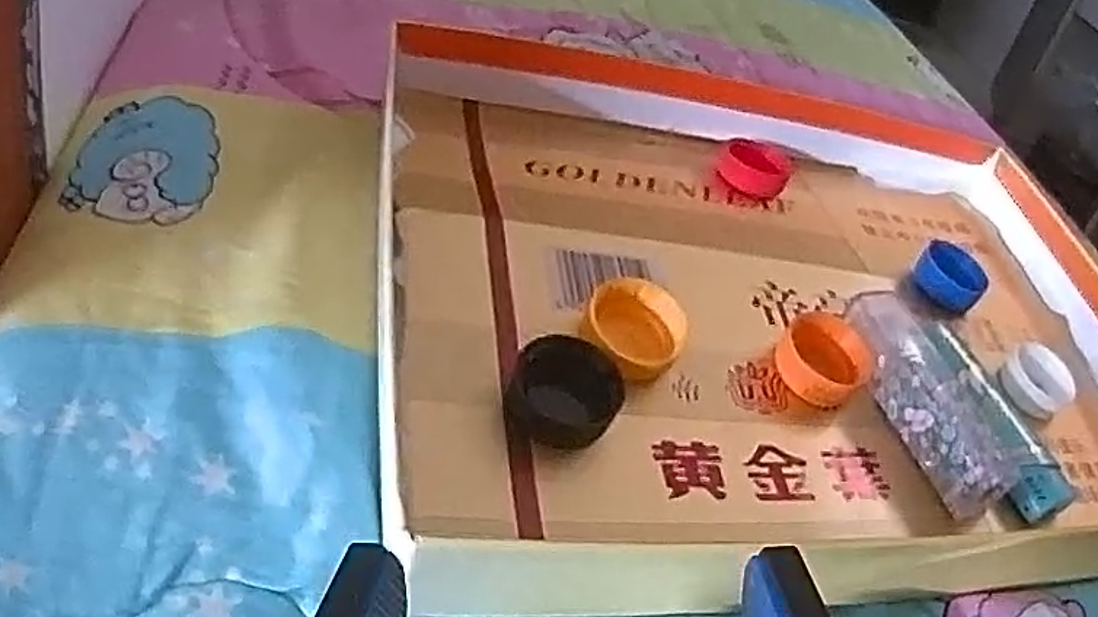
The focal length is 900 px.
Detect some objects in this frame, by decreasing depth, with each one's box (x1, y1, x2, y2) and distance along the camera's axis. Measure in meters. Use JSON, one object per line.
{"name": "red bottle cap", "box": [714, 138, 792, 201], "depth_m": 0.351}
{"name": "blue bottle cap", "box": [910, 240, 989, 314], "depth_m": 0.349}
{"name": "white bottle cap", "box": [999, 342, 1078, 421], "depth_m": 0.317}
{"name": "orange bottle cap", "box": [773, 311, 872, 409], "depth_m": 0.285}
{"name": "orange bottle cap", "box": [582, 276, 687, 383], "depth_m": 0.267}
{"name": "clear plastic bottle", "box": [846, 290, 1075, 524], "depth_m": 0.263}
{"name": "black bottle cap", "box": [502, 335, 626, 451], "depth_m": 0.237}

